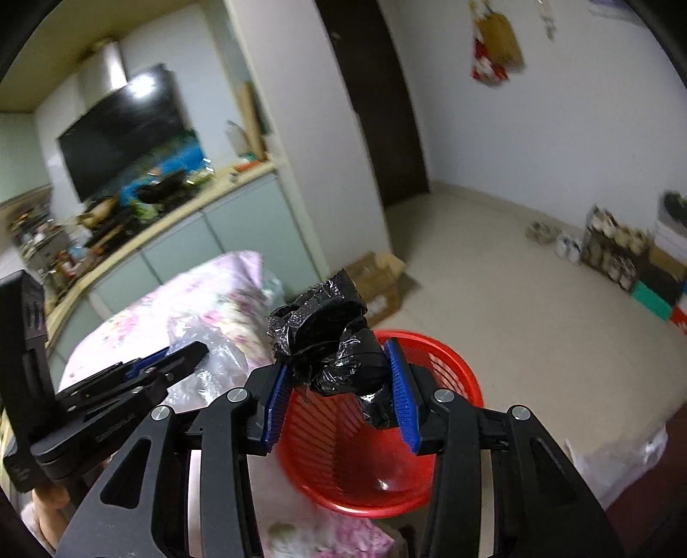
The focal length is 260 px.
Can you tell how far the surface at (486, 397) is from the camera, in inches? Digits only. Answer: 30.2
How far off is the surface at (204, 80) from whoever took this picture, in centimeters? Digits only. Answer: 110.8
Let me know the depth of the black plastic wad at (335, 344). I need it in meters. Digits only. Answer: 0.114
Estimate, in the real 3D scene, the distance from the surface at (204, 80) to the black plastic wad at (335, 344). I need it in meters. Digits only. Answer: 1.825
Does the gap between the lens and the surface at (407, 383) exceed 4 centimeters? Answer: Yes
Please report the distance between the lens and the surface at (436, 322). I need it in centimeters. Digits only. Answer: 110.4
